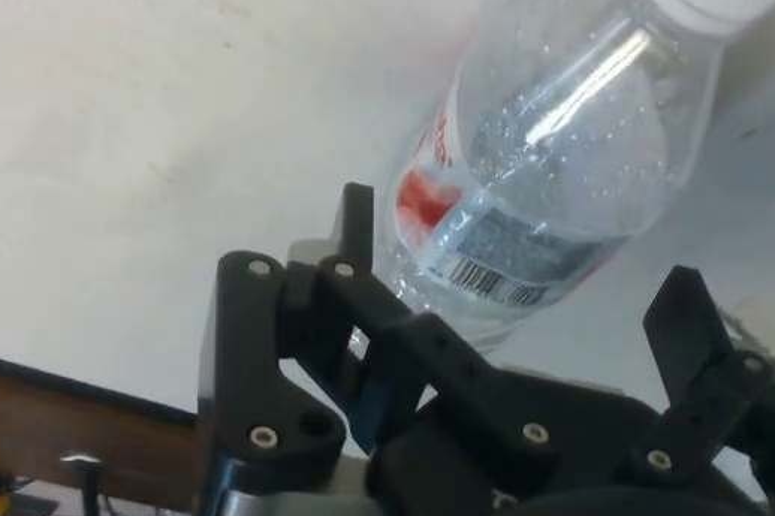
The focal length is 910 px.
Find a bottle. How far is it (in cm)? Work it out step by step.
Location: (561, 142)
Edge pixels: (455, 76), (672, 196)
Span in pixels = √((672 − 455)² + (196 − 76)²) = 248 px
Physical span ≈ 6.3 cm
Depth = focal length × physical span ÷ span in pixels = 910 × 6.3 ÷ 248 = 23.1 cm
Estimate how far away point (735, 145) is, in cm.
29.4
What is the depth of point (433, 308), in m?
0.28
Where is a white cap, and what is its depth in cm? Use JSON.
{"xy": [708, 20], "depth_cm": 18.4}
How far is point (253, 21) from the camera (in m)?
0.27
